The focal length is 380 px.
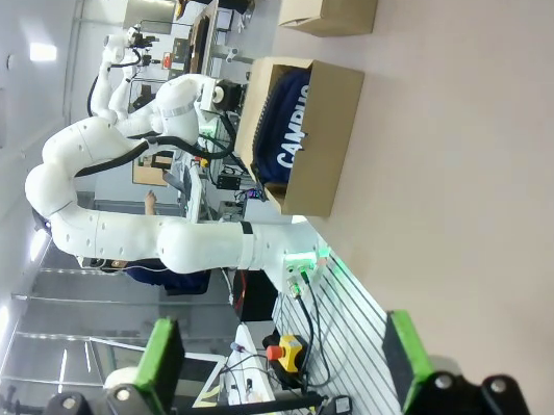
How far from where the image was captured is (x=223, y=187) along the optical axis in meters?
2.367

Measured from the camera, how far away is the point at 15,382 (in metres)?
2.246

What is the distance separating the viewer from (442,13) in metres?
0.375

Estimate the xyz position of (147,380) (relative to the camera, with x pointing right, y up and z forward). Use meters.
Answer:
(-0.037, -0.050, 0.096)

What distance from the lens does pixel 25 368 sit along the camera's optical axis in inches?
94.92

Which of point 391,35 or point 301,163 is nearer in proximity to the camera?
point 391,35

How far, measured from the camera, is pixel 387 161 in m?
0.475

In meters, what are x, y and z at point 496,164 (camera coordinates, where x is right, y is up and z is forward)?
(0.208, 0.042, 0.313)

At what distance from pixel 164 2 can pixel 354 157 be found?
526.4 cm

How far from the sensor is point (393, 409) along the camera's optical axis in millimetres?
592

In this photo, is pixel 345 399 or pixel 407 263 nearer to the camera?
pixel 407 263

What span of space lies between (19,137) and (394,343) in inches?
163.46

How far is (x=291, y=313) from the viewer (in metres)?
1.009

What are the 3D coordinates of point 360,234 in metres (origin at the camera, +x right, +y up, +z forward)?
(0.120, -0.038, 0.527)

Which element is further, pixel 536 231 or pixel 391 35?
pixel 391 35

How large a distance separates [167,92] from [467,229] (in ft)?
2.618

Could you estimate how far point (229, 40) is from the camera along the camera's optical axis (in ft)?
16.561

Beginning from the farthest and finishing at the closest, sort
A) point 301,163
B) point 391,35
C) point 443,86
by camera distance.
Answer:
point 301,163 → point 391,35 → point 443,86

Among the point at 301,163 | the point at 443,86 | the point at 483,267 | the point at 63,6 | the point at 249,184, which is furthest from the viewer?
the point at 63,6

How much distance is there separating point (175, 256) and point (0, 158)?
306.9 centimetres

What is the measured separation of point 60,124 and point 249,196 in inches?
146.65

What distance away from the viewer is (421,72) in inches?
16.35

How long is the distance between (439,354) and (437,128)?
0.248 m
